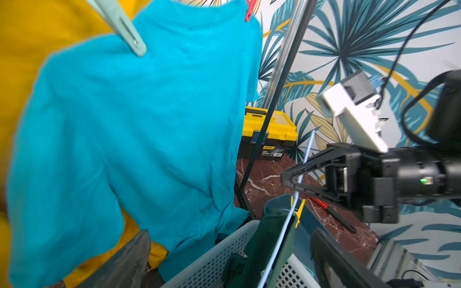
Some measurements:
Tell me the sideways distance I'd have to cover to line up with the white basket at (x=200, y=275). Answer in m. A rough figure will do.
Left by 0.06 metres
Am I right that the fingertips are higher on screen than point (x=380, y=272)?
Yes
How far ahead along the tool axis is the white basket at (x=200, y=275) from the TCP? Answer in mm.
Approx. 112 millimetres
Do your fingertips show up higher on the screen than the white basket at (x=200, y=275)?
Yes
